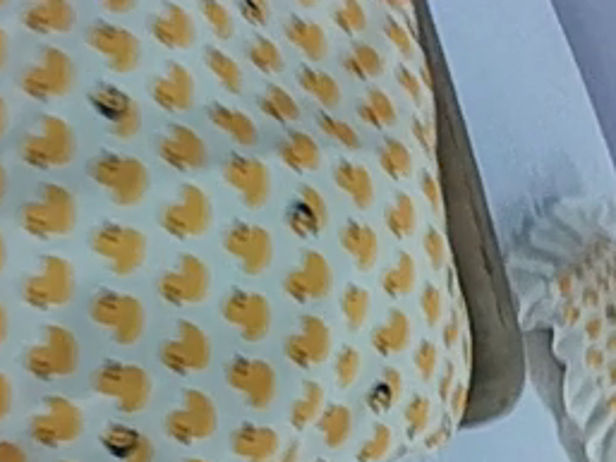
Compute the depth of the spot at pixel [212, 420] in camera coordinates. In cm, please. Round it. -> 24 cm
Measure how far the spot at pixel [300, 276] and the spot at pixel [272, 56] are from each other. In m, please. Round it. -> 0.08 m
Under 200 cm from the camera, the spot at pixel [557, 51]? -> Yes
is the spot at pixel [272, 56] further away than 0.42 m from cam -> No
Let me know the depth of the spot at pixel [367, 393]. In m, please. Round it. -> 0.29 m
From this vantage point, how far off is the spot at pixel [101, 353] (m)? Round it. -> 0.22 m
